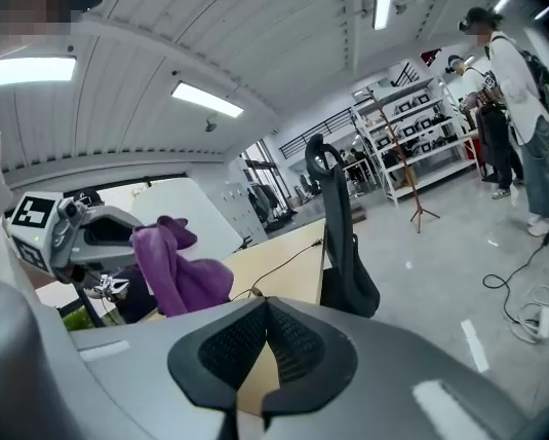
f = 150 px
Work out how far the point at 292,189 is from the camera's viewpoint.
About 5.23 m from the camera.

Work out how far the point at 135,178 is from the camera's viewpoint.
About 2.23 m from the camera.

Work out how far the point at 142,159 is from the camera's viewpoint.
About 2.06 m from the camera.

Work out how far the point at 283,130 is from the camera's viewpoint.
About 4.74 m from the camera.

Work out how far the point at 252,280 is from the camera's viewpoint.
About 0.62 m from the camera.

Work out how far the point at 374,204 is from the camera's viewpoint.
About 3.12 m from the camera.

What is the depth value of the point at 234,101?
Depth: 2.24 m.

